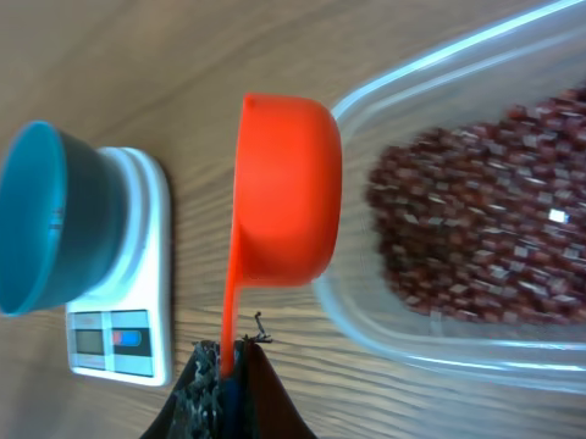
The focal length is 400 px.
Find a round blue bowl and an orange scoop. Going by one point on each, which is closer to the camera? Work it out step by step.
Round blue bowl: pixel (65, 254), depth: about 28.7 cm
Orange scoop: pixel (287, 162), depth: about 10.0 cm
Depths: 10.0 < 28.7
Closer: orange scoop
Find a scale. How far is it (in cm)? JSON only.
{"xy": [119, 345], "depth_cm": 35.7}
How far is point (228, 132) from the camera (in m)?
0.33
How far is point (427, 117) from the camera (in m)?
0.18
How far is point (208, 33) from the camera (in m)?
0.37
